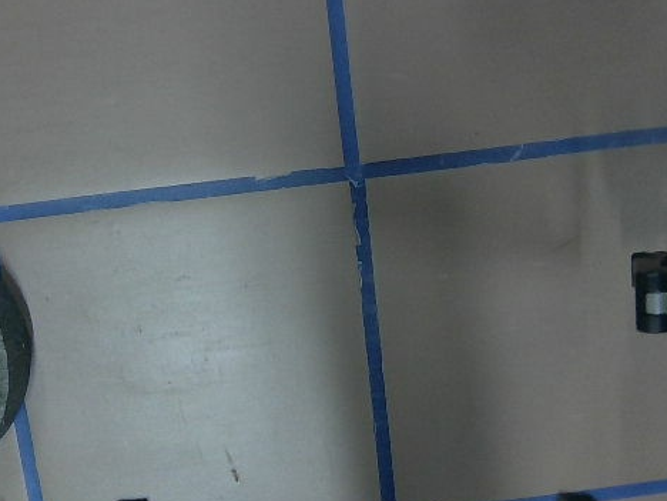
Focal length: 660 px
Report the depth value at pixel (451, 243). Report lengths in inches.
approximately 17.1 in
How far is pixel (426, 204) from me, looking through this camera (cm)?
approximately 42.9 cm
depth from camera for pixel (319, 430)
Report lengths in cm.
approximately 44.5 cm
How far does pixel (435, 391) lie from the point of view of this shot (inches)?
approximately 17.6 in
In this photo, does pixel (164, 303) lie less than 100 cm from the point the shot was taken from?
yes
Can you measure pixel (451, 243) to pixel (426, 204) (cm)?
approximately 3.0 cm
